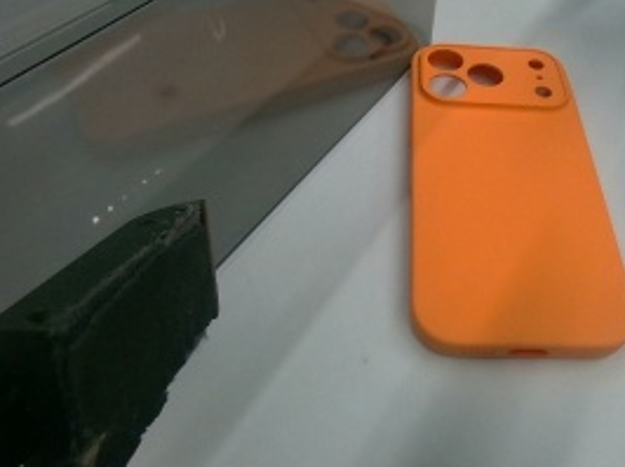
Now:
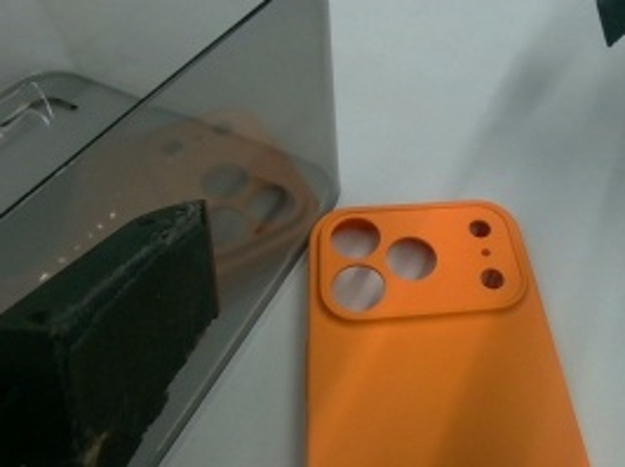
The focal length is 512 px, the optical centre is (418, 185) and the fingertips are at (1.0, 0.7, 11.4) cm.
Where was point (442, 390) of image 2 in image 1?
[504, 145]
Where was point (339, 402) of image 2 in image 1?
[433, 145]
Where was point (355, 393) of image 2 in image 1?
[445, 139]
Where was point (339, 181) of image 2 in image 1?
[431, 37]
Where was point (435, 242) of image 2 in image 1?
[503, 68]
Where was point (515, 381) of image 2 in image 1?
[556, 147]
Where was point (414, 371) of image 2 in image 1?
[485, 133]
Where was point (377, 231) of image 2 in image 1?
[461, 58]
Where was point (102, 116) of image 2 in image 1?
out of view
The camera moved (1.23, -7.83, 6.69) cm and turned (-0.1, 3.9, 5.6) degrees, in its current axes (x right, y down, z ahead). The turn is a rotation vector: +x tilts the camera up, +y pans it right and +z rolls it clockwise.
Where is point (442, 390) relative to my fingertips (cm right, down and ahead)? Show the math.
Same point in image 1: (504, 145)
Lens distortion: small
With the camera's turn undone = (504, 145) rotated by (0.1, -3.9, -5.6) degrees = (464, 138)
Parallax in y = 138 - 390 = -252 px
Pixels from centre = 138 - 185 = -47 px
Depth = (focal length * move down - pixels from centre * move ahead) / parallax = (512 * (-7.83) - (-47) * 6.69) / (-252) = (-4008.96 - (-314.43)) / (-252) = -3694.53 / (-252) = 14.7 cm
Right of the camera = (x - centre x) * depth / focal length = (442 - 418) * 14.7 / 512 = 0.7 cm
Down from the camera = (y - centre y) * depth / focal length = (390 - 185) * 14.7 / 512 = 5.9 cm
From the fingertips = (right, down, depth) - fingertips = (0.7, 5.9, 14.7) - (1.0, 0.7, 11.4) = (-0.3, 5.2, 3.3) cm
If I closed now, would that point be between the fingertips? no
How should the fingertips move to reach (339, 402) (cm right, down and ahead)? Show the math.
Same point in image 1: (433, 145)
Lens distortion: small
With the camera's turn undone = (433, 145) rotated by (0.1, -3.9, -5.6) degrees = (394, 145)
Parallax in y = 145 - 402 = -257 px
Pixels from centre = 145 - 185 = -40 px
Depth = (focal length * move down - pixels from centre * move ahead) / parallax = (512 * (-7.83) - (-40) * 6.69) / (-257) = (-4008.96 - (-267.6)) / (-257) = -3741.36 / (-257) = 14.6 cm
Right of the camera = (x - centre x) * depth / focal length = (339 - 418) * 14.6 / 512 = -2.3 cm
Down from the camera = (y - centre y) * depth / focal length = (402 - 185) * 14.6 / 512 = 6.2 cm
From the fingertips = (right, down, depth) - fingertips = (-2.3, 6.2, 14.6) - (1.0, 0.7, 11.4) = (-3.3, 5.5, 3.2) cm
If I closed now, would that point be between the fingertips? no
